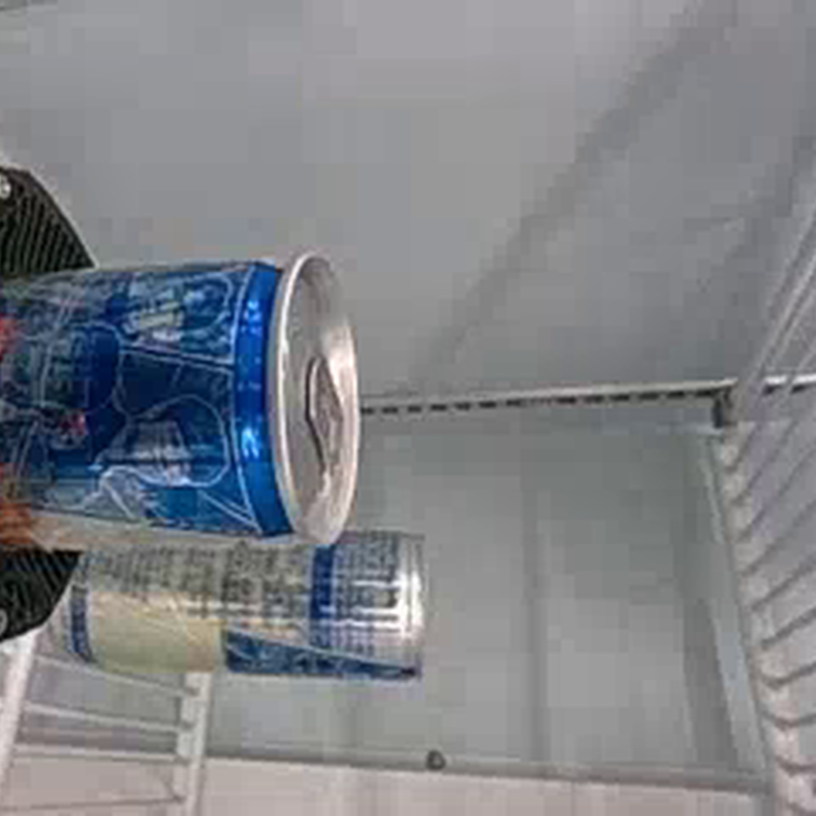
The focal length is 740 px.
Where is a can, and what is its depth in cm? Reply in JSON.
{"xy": [107, 406], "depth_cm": 12.0}
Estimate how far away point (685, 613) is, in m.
0.381
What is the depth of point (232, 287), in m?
0.123
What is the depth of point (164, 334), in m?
0.121
